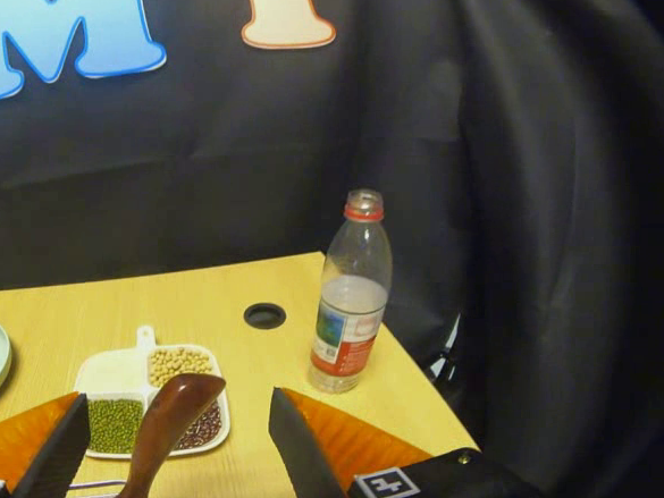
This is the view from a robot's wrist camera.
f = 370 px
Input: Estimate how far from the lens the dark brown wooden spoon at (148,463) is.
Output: About 12.4 centimeters
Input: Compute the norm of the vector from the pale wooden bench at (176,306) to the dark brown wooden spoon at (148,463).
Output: About 34.2 centimeters
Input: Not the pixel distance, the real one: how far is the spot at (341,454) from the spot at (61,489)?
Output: About 9.3 centimeters
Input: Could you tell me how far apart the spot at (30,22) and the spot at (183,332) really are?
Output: About 59.3 centimeters
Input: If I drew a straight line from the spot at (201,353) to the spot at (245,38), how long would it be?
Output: About 51.7 centimeters
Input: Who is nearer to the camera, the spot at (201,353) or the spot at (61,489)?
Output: The spot at (61,489)
